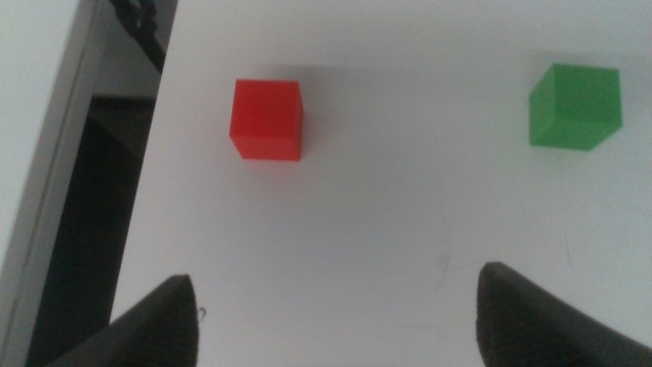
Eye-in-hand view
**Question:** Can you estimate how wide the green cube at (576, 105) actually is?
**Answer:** 0.069 metres.

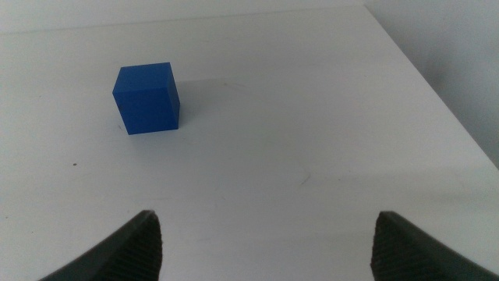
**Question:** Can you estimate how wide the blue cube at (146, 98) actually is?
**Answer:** 0.064 metres.

